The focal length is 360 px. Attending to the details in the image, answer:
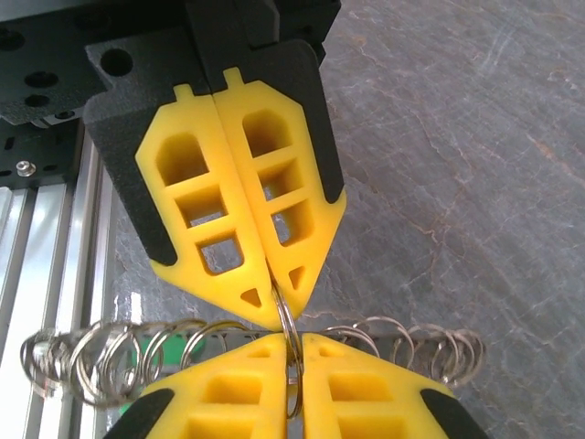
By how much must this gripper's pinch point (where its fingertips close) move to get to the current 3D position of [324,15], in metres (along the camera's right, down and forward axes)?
(0.009, -0.101, 0.022)

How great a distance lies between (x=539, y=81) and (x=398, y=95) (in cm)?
17.2

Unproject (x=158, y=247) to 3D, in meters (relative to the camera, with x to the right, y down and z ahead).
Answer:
(-0.032, 0.007, 0.083)

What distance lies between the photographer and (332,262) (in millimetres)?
267

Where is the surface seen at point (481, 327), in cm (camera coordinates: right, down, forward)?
(12.7, 7.6, 24.4)

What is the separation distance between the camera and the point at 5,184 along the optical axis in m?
0.287

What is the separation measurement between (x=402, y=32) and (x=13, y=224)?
0.459m

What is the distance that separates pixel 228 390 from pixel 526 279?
0.880 ft

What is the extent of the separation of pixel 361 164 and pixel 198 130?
0.844 ft

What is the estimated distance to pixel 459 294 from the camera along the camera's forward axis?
25.7 cm

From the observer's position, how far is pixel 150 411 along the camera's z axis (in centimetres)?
5.8

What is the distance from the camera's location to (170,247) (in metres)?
0.084

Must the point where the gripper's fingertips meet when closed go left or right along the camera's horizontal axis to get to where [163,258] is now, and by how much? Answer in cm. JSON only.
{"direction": "left", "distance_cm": 3.2}

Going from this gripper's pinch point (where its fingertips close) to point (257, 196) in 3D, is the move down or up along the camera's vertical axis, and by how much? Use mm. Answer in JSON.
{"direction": "up", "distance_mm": 40}

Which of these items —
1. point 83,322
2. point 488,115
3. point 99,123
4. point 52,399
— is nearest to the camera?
point 99,123

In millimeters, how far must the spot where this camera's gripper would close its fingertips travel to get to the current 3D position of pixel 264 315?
13

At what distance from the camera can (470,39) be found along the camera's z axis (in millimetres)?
445

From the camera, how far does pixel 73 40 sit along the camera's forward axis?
7.5 centimetres

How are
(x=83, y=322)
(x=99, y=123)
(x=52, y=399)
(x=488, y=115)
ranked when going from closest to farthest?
(x=99, y=123)
(x=52, y=399)
(x=83, y=322)
(x=488, y=115)

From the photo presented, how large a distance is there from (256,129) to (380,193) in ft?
0.748

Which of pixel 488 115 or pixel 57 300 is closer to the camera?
pixel 57 300

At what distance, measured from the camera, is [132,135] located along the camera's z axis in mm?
75

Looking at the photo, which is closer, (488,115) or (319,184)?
(319,184)

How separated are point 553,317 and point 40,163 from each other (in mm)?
414

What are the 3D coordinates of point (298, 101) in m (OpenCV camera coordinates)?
(0.001, -0.028, 0.088)

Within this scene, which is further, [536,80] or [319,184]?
[536,80]

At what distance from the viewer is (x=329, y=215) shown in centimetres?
9.7
